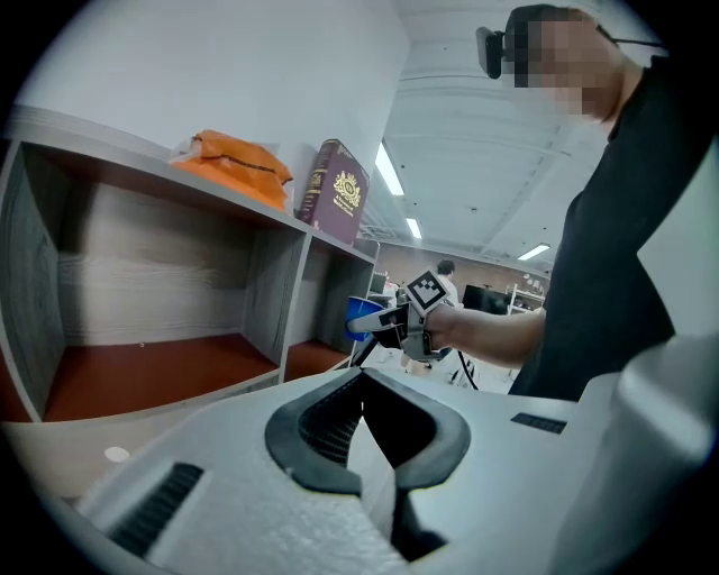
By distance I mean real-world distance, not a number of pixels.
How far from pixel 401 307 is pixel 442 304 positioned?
0.073 metres

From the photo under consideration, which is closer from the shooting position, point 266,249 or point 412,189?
point 266,249

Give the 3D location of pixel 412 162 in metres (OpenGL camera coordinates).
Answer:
(0.723, 1.674, -1.954)

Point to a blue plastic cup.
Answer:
[362,309]

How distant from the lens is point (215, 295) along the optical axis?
0.761 ft

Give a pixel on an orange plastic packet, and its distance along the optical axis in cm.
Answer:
[230, 163], 14.1 cm

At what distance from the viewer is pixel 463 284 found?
155.47 inches

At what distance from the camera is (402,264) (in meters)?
4.402

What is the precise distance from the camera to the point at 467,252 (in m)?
3.856

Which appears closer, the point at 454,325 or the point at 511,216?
the point at 454,325

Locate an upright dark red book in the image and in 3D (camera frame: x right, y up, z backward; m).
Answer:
(338, 193), at (-0.045, 0.199, -0.341)

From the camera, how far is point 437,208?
2.981 metres

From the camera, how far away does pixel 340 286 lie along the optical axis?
19.23 inches

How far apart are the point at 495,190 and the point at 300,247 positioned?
2908 mm

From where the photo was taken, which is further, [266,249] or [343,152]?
[343,152]

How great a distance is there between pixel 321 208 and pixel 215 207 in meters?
0.196

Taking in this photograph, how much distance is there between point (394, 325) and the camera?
11.31 inches

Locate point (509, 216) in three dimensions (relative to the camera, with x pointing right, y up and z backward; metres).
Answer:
(2.473, 1.142, -2.146)

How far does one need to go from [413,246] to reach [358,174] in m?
4.293

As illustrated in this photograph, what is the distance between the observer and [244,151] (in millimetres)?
141
